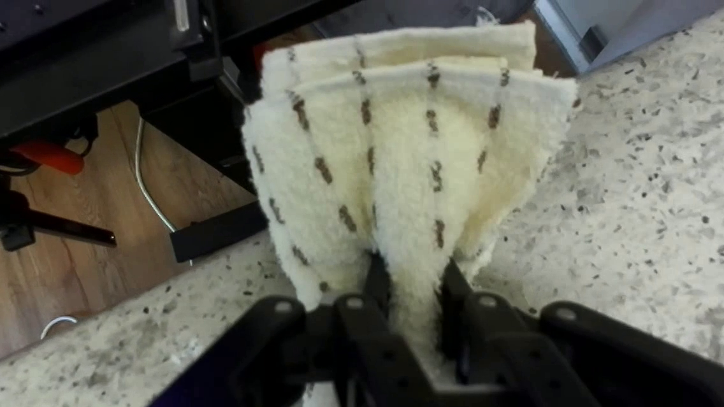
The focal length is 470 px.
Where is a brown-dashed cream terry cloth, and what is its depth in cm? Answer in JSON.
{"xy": [405, 128], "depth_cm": 14.2}
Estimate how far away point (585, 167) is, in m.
0.175
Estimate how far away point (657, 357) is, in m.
0.101
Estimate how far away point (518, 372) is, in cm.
9.0
